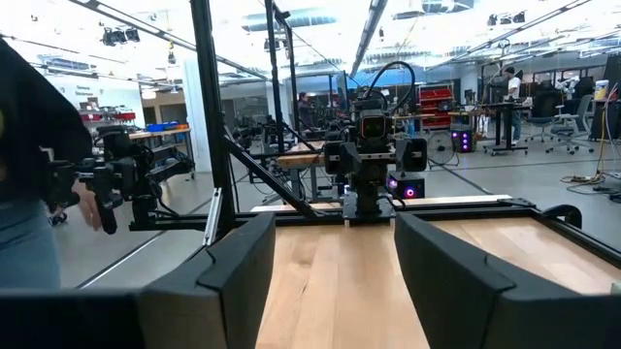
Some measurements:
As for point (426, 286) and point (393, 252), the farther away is point (393, 252).
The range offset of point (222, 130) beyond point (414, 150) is 19.0 cm.
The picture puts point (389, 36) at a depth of 527.9 cm.
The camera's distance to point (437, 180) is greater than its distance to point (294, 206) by 347.1 cm.
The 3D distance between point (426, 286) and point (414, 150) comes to 53.3 cm.
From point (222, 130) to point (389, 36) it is 525.2 cm.
